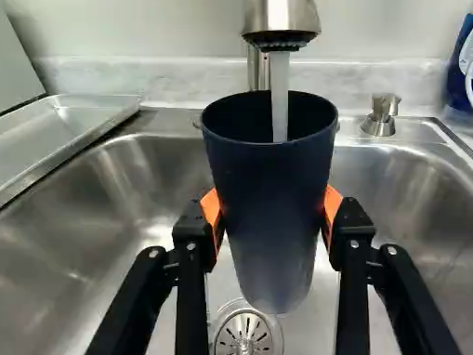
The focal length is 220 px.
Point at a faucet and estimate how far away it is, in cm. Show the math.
Location: (282, 20)
Opposite edges: (244, 4), (314, 4)
Span in pixels = 314 - 244 = 70 px
Physical span: about 4.3 cm
Depth = focal length * physical span / span in pixels = 220 * 4.3 / 70 = 13.5 cm
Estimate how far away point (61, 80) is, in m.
0.488
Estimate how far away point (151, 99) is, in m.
0.485
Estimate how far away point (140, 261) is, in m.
0.115
